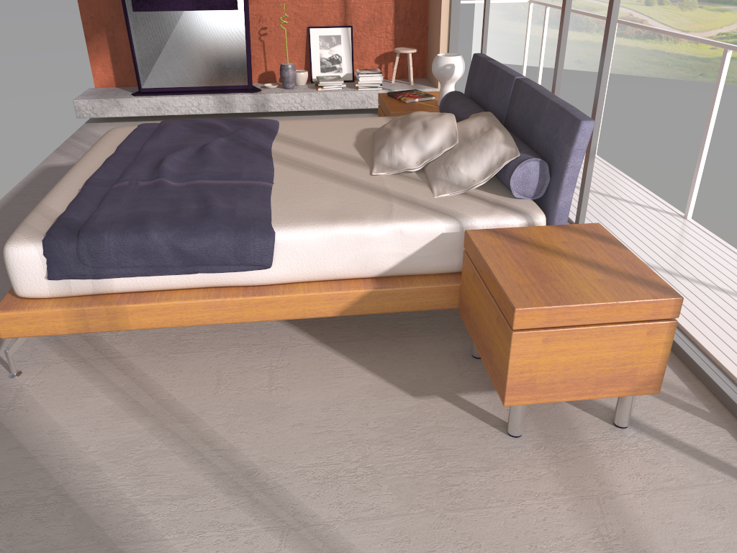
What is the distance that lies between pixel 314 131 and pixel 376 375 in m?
1.83

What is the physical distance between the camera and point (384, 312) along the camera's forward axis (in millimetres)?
2714

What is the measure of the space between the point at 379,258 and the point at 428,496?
1001 mm

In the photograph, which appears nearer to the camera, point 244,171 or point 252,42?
point 244,171

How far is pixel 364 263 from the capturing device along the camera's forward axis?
2.66 meters

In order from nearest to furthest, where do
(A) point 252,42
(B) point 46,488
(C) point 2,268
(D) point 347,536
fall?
1. (D) point 347,536
2. (B) point 46,488
3. (C) point 2,268
4. (A) point 252,42

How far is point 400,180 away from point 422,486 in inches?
59.3

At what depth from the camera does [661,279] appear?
2.16m

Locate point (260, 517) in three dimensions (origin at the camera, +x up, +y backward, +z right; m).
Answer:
(-0.75, -1.99, -0.33)

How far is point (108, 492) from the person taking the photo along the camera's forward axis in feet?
6.83

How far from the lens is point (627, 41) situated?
20632mm

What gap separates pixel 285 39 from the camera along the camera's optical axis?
628cm

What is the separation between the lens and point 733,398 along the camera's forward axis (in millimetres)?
2393

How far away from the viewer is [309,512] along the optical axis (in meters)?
2.00

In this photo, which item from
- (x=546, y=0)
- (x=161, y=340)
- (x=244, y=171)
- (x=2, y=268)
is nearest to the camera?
(x=161, y=340)

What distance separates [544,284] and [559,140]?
0.89 m

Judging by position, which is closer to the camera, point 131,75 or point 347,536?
point 347,536

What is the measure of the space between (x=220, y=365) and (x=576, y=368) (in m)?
1.44

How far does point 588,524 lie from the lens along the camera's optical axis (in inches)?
76.9

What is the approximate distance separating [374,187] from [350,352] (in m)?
0.78

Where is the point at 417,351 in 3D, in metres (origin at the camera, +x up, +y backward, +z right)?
(-0.33, -2.78, 0.22)

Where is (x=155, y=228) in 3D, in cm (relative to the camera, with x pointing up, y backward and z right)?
(19, -250, -83)

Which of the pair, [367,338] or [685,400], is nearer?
[685,400]
